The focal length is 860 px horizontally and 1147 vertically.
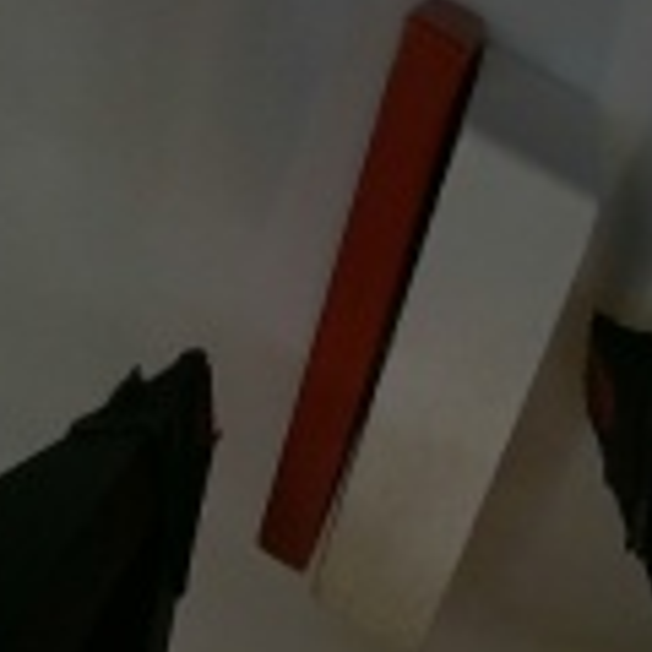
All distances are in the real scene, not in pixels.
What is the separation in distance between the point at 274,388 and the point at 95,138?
5.2cm

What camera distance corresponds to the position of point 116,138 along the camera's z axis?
0.169 m

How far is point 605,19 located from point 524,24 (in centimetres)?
1.3

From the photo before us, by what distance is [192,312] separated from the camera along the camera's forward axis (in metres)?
0.178

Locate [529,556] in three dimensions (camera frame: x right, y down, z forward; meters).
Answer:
(0.042, 0.036, 0.178)

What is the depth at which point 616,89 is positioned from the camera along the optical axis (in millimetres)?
141

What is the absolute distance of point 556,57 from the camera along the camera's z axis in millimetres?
141

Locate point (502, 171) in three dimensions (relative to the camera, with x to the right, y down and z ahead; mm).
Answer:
(25, -17, 120)

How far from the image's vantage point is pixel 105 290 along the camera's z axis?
183 millimetres

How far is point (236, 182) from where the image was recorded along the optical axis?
166mm

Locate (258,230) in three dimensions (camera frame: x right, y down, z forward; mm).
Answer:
(-13, -14, 168)

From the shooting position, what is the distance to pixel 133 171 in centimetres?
17.1

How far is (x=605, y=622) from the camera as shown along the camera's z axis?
7.03 inches

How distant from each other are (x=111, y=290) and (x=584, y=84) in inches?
3.98

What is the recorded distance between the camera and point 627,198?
0.477 ft
